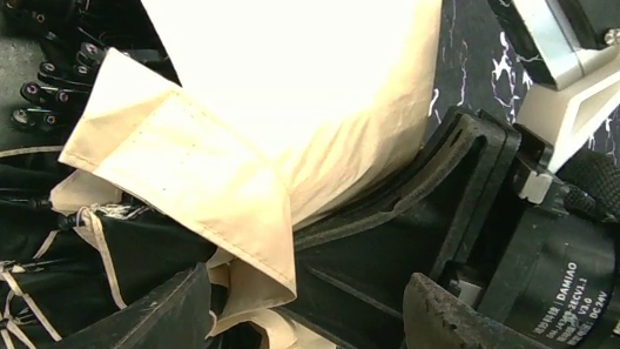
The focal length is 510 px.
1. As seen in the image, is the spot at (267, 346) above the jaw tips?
no
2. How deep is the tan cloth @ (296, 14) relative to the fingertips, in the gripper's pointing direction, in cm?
7.1
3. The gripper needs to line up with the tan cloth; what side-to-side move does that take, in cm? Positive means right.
-0.2
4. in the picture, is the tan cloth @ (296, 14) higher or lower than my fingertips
higher
